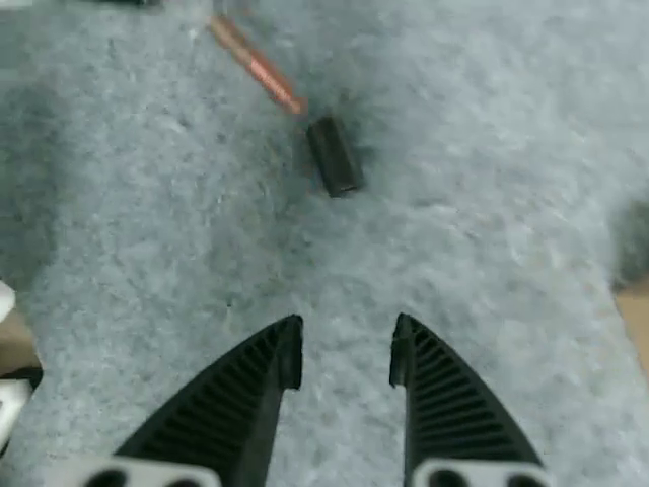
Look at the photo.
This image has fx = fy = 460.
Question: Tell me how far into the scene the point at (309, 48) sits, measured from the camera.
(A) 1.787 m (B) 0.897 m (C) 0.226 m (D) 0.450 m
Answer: (C) 0.226 m

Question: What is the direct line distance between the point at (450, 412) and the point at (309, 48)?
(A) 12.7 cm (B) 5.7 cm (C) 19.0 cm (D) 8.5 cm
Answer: (C) 19.0 cm

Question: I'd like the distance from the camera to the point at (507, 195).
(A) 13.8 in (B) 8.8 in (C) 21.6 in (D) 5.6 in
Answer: (B) 8.8 in

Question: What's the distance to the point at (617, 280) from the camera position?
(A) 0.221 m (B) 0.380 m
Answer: (A) 0.221 m

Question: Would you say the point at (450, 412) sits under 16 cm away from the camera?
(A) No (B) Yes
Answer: (B) Yes

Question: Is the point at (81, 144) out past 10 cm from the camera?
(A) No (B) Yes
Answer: (B) Yes

